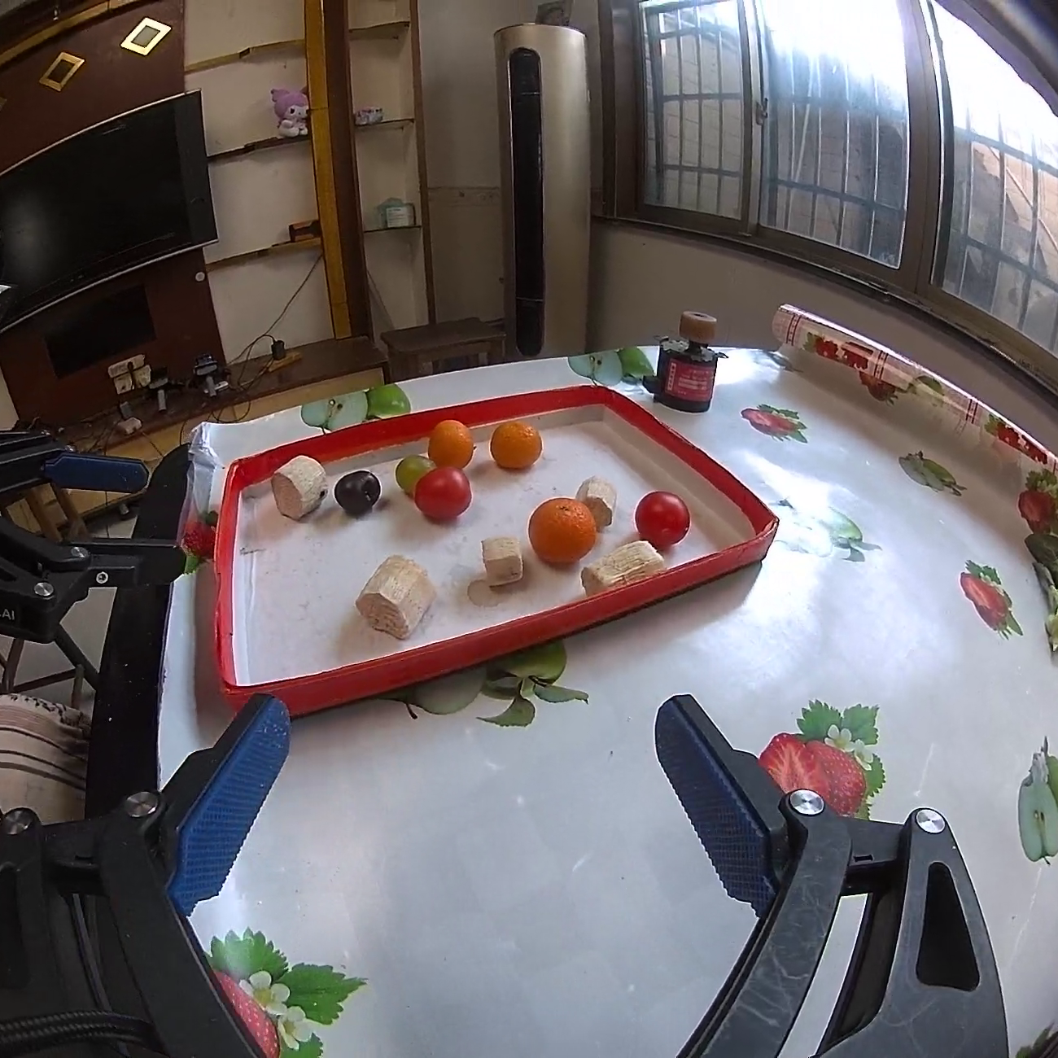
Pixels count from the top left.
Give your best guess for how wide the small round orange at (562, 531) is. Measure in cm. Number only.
3.6
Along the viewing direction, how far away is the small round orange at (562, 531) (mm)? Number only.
253
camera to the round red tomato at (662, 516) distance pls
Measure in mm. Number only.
263
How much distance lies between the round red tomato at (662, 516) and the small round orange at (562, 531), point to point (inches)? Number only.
2.4
